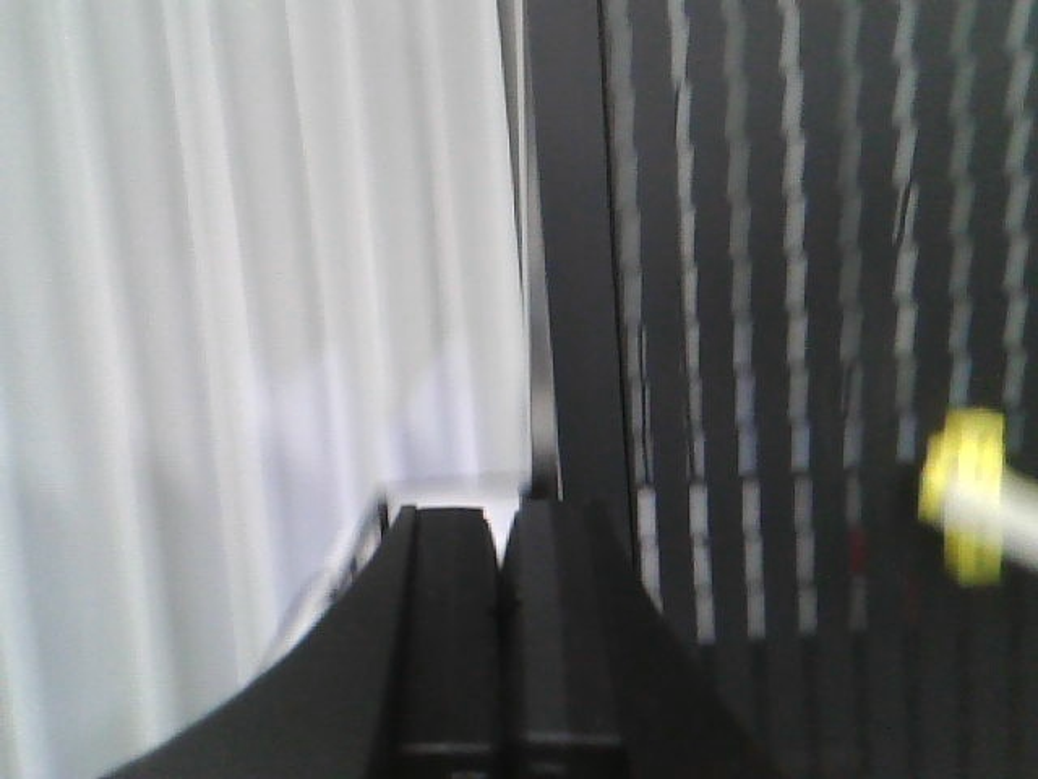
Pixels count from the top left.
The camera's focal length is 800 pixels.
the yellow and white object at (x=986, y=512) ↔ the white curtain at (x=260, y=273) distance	0.864 m
